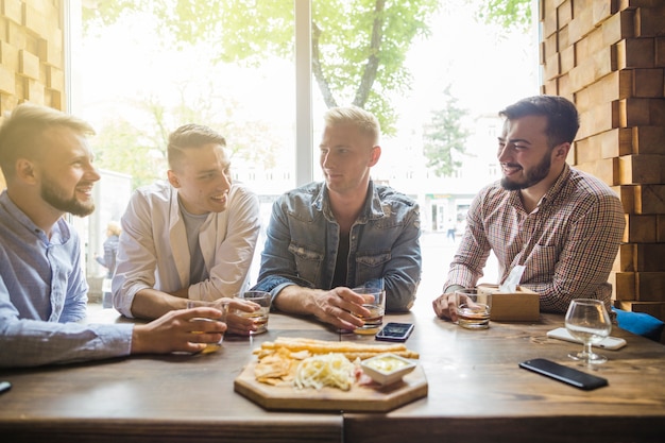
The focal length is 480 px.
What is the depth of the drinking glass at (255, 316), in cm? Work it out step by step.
Edge pixels: (255, 290), (255, 335)
Real span ≈ 13.8 cm
Span in the image = 335 - 290 = 45 px
Distance from the camera = focal length · real span / span in the image = 480 · 13.8 / 45 = 147.2 cm
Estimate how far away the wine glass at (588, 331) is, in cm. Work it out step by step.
Edge pixels: (588, 299), (588, 364)
Real span ≈ 16.9 cm
Span in the image = 364 - 299 = 65 px
Distance from the camera = focal length · real span / span in the image = 480 · 16.9 / 65 = 124.8 cm
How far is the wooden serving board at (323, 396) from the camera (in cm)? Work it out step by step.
Edge pixels: (233, 385), (428, 389)
Real span ≈ 39.1 cm
Span in the image = √((428 - 233)² + (389 - 385)²) = 195 px
Distance from the camera = focal length · real span / span in the image = 480 · 39.1 / 195 = 96.2 cm
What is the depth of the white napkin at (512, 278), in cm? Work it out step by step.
Edge pixels: (519, 265), (506, 292)
Real span ≈ 11.4 cm
Span in the image = √((519 - 506)² + (292 - 265)²) = 30 px
Distance from the camera = focal length · real span / span in the image = 480 · 11.4 / 30 = 182.4 cm
